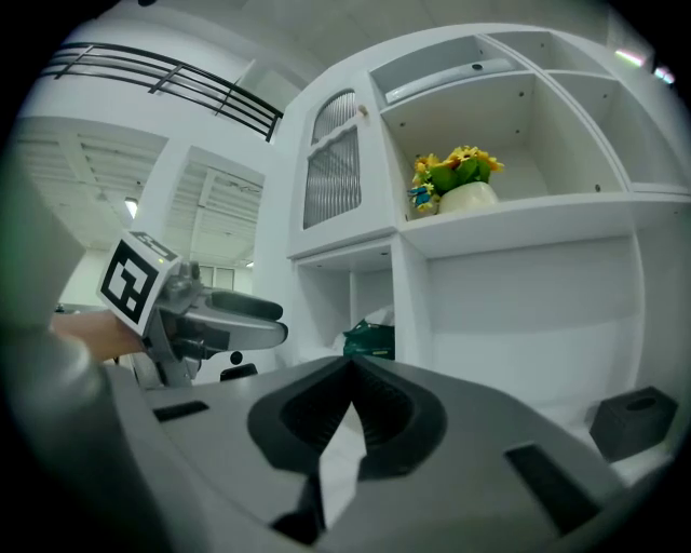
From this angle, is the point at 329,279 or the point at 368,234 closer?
the point at 368,234

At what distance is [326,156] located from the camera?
1.236 feet

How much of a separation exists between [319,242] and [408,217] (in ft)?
0.617

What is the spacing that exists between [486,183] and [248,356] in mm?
923

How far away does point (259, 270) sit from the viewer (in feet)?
3.841

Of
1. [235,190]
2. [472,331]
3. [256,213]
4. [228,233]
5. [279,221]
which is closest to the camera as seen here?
[472,331]

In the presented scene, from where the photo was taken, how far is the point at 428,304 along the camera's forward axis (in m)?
0.376

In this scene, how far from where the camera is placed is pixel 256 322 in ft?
0.464

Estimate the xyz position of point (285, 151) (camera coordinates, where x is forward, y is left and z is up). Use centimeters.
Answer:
(116.5, 53.7, 106.5)

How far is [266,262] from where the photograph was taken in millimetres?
1100

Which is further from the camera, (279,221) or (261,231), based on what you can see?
(261,231)

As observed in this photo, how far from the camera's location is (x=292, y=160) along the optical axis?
1.038m

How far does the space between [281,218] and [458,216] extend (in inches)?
41.21

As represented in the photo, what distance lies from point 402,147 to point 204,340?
586mm

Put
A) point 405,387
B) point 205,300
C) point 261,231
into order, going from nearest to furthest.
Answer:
1. point 405,387
2. point 205,300
3. point 261,231

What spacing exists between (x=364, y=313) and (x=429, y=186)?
42.2cm

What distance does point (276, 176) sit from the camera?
1.185m

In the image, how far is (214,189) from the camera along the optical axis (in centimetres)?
168.2

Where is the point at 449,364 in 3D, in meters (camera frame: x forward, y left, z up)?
(0.371, -0.278, -0.245)

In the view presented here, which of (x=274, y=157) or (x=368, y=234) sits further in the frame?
(x=274, y=157)

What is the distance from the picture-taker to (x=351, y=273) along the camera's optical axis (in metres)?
0.589

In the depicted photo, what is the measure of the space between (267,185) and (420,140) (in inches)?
56.14

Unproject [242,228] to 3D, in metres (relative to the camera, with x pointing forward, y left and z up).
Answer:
(2.779, 2.038, 0.900)
